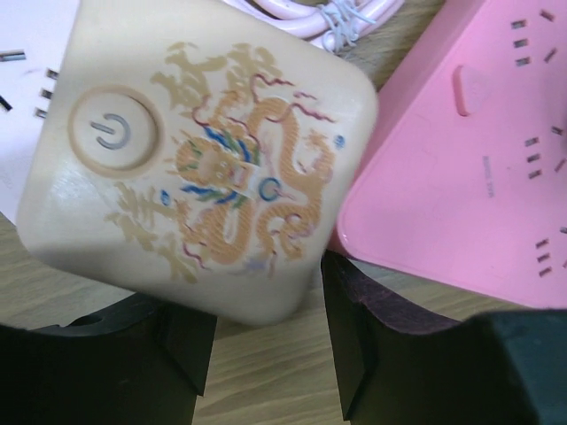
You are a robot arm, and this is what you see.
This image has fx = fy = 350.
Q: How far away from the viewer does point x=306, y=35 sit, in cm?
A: about 12.9 centimeters
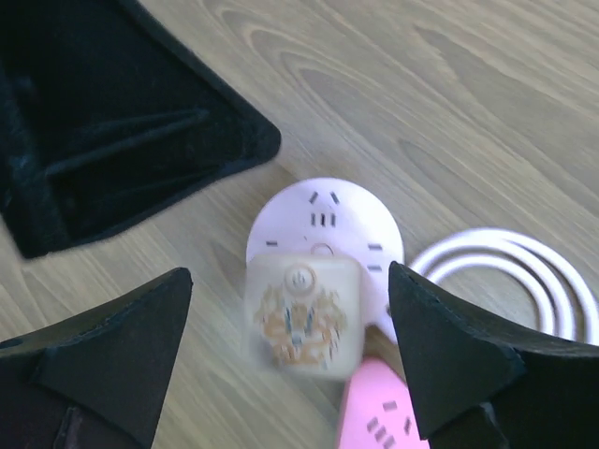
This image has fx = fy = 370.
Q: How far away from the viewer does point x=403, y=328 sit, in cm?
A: about 12.8 centimeters
